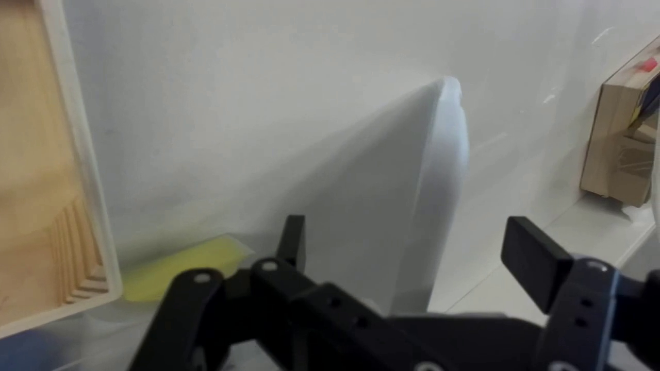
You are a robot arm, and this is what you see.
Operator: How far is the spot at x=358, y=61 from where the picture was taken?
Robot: 0.244m from the camera.
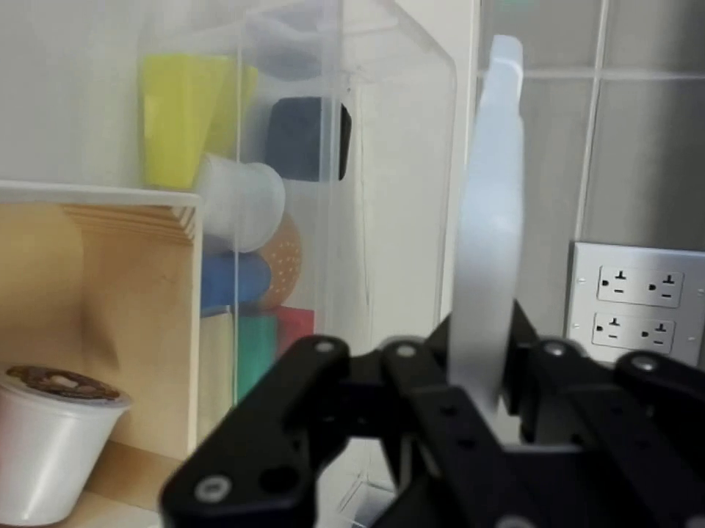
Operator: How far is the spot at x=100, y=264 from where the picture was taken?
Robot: 0.237m from the camera.
